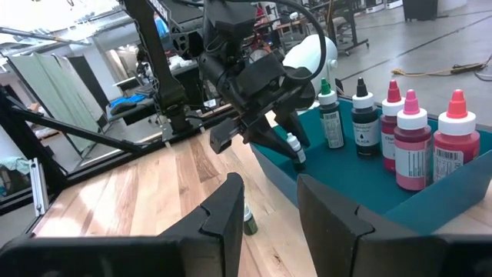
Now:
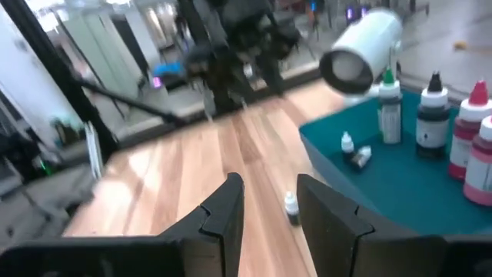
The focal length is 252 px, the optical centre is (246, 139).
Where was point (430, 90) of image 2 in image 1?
[358, 95]
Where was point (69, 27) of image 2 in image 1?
[18, 64]
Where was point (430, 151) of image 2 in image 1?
[368, 151]
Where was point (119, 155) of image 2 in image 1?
[68, 191]
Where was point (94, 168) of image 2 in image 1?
[37, 204]
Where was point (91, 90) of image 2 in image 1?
[36, 121]
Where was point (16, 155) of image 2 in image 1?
out of view
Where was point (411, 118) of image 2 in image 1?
[349, 124]
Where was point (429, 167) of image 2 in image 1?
[368, 164]
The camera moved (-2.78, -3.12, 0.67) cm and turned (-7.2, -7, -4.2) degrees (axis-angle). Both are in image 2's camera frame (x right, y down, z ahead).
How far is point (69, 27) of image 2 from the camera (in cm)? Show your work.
Same point in image 1: (18, 64)
Lens distortion: small
Corrected for the turn = (18, 64) rotated by (7.2, 7, 4.2) degrees = (66, 22)
Disparity in y = 22 − 27 = -5 px, too small to triangulate
Estimated depth ≈ 344.6 cm
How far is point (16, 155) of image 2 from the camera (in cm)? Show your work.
Same point in image 1: out of view, so can't triangulate
Estimated depth ≈ 71.5 cm
